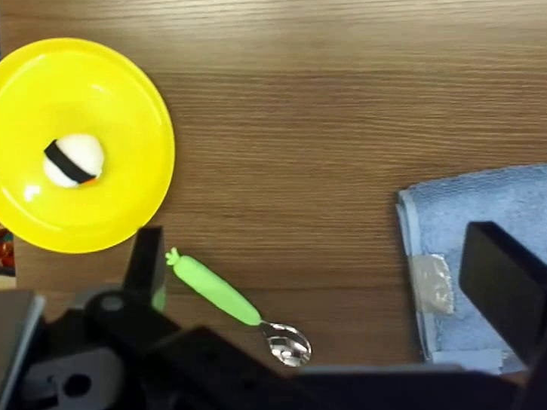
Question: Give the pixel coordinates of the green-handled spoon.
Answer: x=216, y=290

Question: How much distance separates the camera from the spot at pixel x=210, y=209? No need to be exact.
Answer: 481 mm.

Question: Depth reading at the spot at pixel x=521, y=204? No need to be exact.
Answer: 444 mm.

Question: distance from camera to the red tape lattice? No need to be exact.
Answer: Not in this picture.

